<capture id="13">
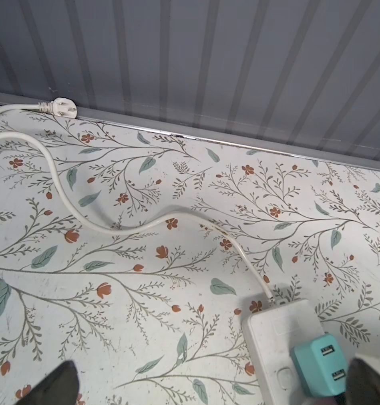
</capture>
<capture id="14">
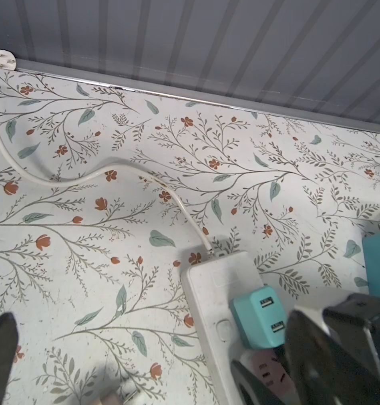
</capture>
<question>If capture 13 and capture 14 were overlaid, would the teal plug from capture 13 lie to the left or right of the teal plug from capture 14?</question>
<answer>Right.</answer>
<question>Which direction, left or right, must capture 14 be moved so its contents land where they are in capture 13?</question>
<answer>Right.</answer>
